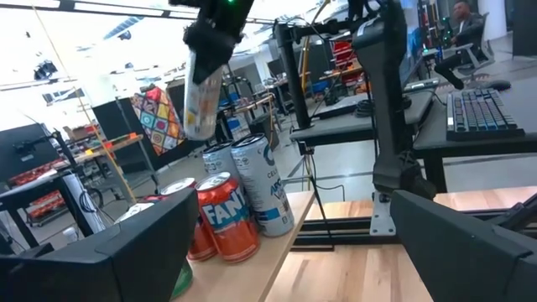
Looking at the image, is the canned beverage at (x=222, y=204) situated on the gripper's left or right?
Answer:
Left
Which way must you shift to be aligned with the tall can at (x=250, y=149): left or right?
Answer:
Left
I need the approach-axis distance from the fingertips to the canned beverage at (x=222, y=204). [cm]
Answer:
Roughly 22.2 centimeters
